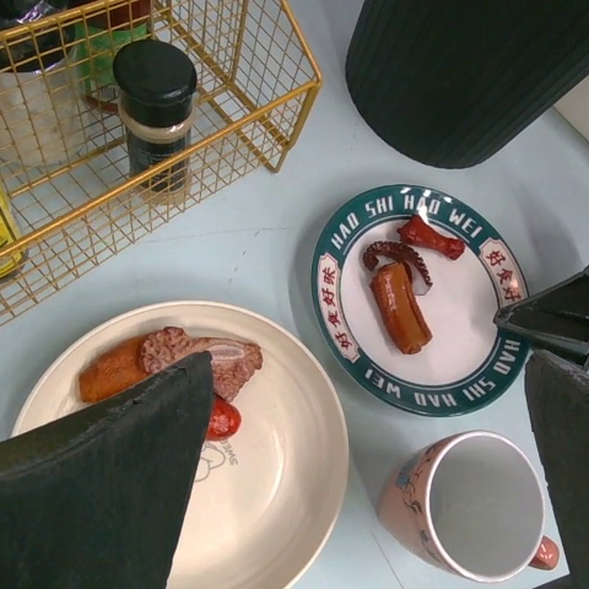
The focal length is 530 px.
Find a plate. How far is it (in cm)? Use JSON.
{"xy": [441, 383], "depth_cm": 43.2}
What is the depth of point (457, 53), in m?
0.39
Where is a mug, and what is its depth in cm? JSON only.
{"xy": [463, 496], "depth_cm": 36.7}
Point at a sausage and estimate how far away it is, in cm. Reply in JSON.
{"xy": [390, 282], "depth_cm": 42.4}
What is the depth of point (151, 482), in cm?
10.7
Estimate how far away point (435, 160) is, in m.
0.50
